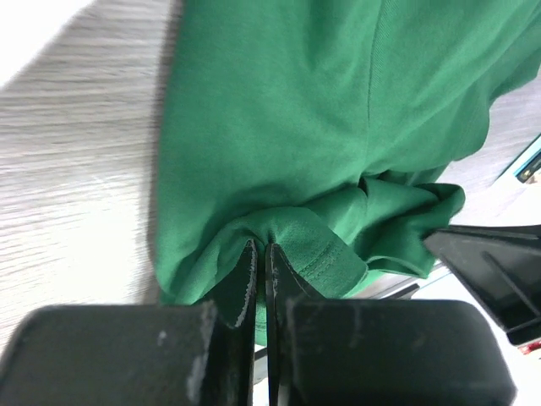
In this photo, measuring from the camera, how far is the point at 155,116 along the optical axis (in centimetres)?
12.4

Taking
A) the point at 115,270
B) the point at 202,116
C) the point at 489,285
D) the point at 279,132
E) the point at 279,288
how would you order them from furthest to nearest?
1. the point at 489,285
2. the point at 115,270
3. the point at 279,132
4. the point at 202,116
5. the point at 279,288

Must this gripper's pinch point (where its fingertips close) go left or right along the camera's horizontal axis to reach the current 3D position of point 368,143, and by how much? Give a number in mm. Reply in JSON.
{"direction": "right", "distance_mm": 56}

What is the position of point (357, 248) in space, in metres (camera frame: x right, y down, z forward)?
(0.064, 0.032, 0.246)

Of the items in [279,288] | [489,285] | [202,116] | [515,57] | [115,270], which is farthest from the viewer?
[489,285]

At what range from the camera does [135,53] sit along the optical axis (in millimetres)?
105

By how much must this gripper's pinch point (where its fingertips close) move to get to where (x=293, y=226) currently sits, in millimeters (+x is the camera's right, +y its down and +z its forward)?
(14, -8, 16)

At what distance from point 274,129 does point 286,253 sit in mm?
60

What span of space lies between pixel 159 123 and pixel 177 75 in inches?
0.86

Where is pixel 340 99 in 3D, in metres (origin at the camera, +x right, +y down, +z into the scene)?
(0.032, -0.049, 0.152)

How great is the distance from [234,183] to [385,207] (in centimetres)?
11.7

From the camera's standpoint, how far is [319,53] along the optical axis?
0.13 m

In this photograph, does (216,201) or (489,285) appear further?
(489,285)

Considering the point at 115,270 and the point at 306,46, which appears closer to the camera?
the point at 306,46

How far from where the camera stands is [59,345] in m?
0.03

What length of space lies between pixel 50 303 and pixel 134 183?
3.33 inches

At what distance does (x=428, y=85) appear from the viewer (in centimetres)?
16.6

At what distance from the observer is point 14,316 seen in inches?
6.35

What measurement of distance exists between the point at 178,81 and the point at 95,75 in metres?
0.03

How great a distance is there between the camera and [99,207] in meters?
0.14

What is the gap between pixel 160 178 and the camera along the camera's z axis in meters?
0.14

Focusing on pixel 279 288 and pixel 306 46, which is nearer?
pixel 279 288

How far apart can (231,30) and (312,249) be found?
105 mm

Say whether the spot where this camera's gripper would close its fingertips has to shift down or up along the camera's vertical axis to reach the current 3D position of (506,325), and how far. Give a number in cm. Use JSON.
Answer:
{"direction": "down", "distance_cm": 6.1}

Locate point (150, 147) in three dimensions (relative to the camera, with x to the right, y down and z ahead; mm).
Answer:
(-48, -23, 133)

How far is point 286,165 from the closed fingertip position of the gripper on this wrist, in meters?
0.04

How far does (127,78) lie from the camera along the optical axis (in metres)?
0.11
